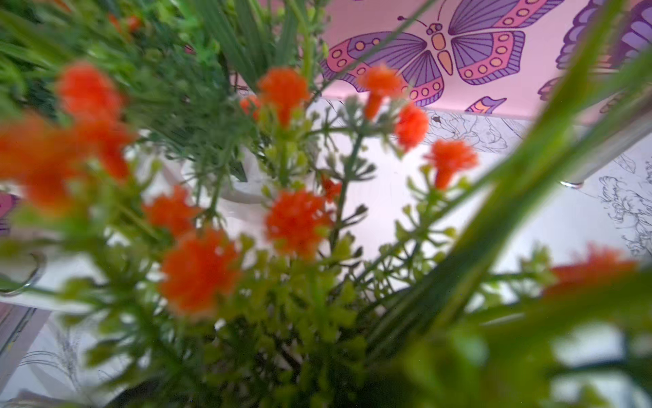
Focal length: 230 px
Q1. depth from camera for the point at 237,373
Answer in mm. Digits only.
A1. 68

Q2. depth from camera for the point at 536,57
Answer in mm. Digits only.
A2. 331

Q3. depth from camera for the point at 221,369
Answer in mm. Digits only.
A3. 70

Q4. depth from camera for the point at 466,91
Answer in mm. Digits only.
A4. 382

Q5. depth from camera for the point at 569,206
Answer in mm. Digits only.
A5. 214

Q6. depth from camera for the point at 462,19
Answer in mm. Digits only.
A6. 310

